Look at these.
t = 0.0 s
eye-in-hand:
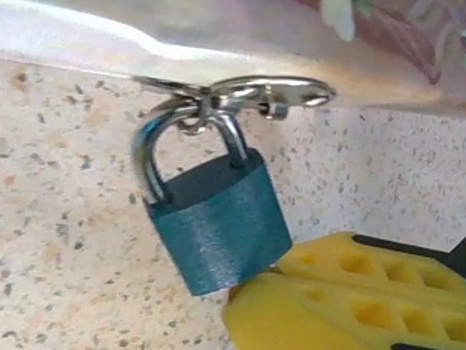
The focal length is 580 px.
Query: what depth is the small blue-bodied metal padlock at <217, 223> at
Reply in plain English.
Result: It's roughly 113 mm from the lens.
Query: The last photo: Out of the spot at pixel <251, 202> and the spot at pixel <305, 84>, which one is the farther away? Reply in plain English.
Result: That would be the spot at pixel <251, 202>.
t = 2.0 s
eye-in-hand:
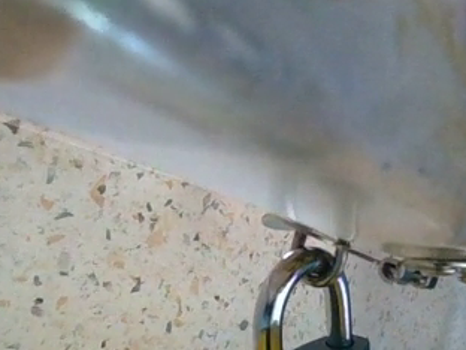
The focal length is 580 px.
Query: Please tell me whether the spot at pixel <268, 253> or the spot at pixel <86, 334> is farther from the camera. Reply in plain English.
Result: The spot at pixel <268, 253> is further away.
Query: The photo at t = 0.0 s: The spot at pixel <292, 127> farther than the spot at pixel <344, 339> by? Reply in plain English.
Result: 83 mm, approximately.
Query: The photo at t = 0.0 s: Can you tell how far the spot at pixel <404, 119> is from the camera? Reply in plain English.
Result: I'd estimate 253 mm.
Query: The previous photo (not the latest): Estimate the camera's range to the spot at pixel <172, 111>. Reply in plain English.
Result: About 104 mm.
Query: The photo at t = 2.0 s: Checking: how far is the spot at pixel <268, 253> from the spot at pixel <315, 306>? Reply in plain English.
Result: Approximately 39 mm.
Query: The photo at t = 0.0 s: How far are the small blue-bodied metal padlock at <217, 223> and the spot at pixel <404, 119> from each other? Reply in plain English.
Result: It's about 164 mm.
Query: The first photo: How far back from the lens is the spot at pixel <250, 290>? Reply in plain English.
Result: Approximately 132 mm.
